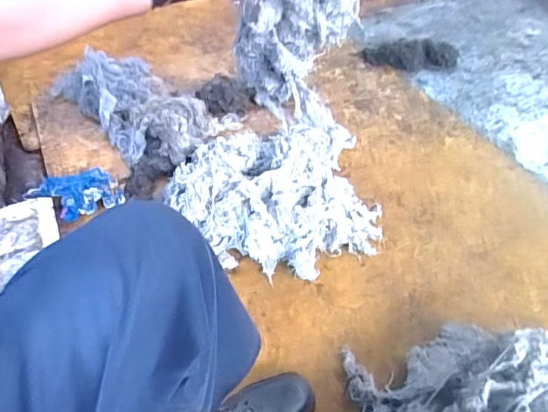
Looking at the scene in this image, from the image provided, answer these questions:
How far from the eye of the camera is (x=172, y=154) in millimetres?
1133

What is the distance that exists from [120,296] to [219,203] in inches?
22.67

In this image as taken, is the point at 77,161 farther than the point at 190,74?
No

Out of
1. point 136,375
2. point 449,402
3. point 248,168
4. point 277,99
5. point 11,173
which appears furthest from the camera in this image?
point 11,173

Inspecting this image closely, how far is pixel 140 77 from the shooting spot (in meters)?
1.330

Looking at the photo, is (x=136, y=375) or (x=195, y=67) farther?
(x=195, y=67)

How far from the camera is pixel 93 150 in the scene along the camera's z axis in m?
1.219

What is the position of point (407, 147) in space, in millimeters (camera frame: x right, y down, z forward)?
(328, -143, 1161)

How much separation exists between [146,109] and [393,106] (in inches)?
25.63

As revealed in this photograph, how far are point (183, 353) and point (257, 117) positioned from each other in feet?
3.011

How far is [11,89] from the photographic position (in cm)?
149.8

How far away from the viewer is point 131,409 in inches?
15.93

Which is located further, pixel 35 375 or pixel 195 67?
pixel 195 67

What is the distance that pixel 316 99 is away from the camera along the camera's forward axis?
1.633ft

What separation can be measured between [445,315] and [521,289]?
0.157 metres

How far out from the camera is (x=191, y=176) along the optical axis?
973mm

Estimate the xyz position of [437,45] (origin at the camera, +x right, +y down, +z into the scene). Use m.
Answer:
(0.480, -0.471, 1.385)

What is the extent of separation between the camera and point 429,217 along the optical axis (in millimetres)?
1019

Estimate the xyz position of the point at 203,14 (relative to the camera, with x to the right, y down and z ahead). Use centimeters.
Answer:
(-24.1, -65.6, 162.0)

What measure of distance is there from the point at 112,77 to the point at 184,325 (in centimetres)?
105.9

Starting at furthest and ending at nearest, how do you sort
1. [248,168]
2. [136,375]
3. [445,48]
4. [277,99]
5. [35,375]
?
[445,48] → [248,168] → [277,99] → [136,375] → [35,375]

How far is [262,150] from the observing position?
105.4cm

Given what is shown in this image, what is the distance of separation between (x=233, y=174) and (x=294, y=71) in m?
0.599
